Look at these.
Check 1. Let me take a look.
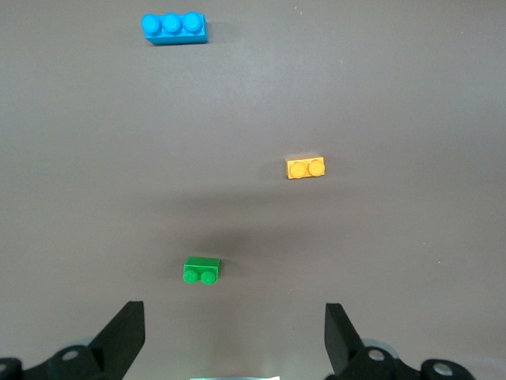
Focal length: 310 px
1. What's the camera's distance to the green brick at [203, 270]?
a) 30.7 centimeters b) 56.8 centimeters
b
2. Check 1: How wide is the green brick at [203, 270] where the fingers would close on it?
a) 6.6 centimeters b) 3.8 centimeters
a
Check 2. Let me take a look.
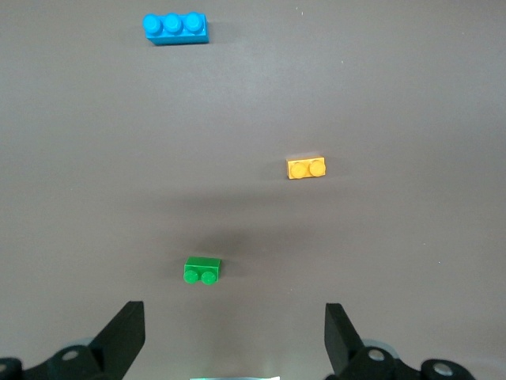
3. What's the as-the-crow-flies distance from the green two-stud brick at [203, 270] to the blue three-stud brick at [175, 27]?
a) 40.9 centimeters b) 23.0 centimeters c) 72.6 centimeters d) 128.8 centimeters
a
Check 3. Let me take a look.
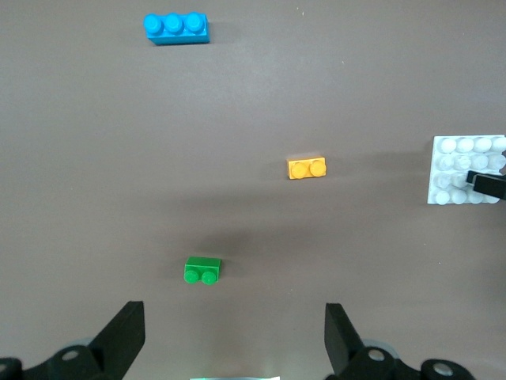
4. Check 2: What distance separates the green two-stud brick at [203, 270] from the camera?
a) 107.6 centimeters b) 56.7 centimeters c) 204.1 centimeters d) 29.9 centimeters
b
